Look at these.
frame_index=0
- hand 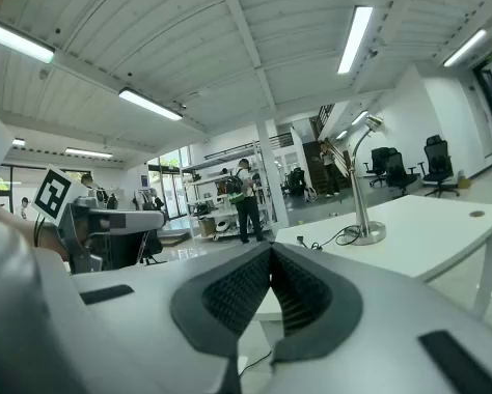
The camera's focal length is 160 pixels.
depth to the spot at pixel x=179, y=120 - 304 centimetres
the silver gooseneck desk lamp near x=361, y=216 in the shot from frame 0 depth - 45 centimetres
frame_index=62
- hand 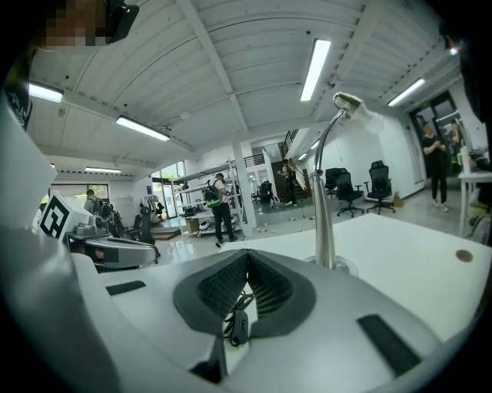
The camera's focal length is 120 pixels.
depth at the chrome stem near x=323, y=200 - 19 centimetres
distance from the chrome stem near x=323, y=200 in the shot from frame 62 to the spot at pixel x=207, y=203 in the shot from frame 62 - 228 centimetres
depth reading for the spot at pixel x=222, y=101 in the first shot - 281 centimetres
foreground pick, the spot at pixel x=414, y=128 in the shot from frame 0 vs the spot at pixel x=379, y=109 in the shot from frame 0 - The spot at pixel x=414, y=128 in the shot from frame 0
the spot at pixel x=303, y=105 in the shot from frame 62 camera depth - 227 centimetres
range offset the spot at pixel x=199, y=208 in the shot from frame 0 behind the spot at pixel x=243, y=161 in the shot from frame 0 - 102 centimetres
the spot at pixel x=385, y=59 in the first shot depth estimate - 146 centimetres
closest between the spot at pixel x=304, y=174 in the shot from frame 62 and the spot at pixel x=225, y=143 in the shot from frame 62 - The spot at pixel x=225, y=143 in the shot from frame 62
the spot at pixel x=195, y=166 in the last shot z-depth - 449 centimetres
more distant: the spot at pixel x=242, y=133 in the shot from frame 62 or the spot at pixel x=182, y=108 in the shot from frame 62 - The spot at pixel x=242, y=133 in the shot from frame 62
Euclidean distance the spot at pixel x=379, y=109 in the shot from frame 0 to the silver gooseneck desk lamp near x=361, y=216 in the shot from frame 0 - 478 centimetres
